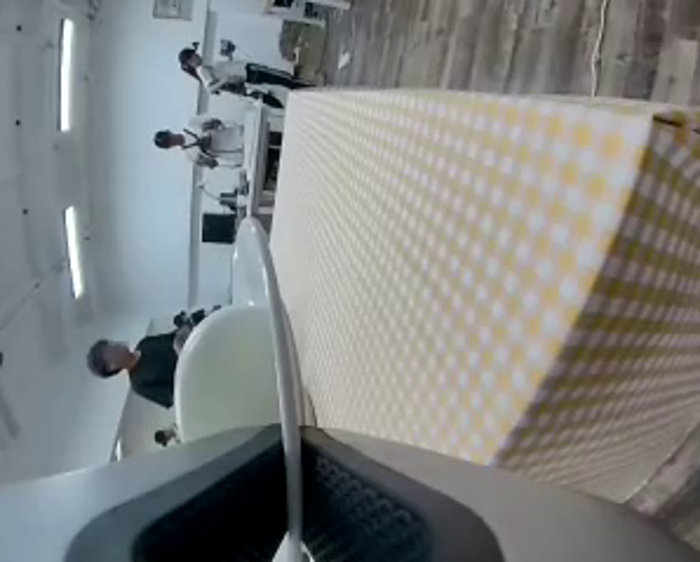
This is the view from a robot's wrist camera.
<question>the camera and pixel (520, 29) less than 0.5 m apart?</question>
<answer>no</answer>
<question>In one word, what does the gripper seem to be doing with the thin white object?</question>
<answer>Holding</answer>
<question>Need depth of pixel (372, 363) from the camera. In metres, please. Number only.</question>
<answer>0.43</answer>
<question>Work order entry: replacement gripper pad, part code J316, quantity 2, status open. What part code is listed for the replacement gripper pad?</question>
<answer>The part code listed is J316.</answer>
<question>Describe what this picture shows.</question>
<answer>A sideways view from a gripper shows a thin white curved object in front of it, a table covered in yellow and white checked cloth, and several people in a white-walled room.</answer>
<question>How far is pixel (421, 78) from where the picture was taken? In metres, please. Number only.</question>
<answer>1.69</answer>
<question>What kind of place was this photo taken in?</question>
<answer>A bright indoor workspace</answer>
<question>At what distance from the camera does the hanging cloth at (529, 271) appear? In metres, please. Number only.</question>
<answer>0.21</answer>
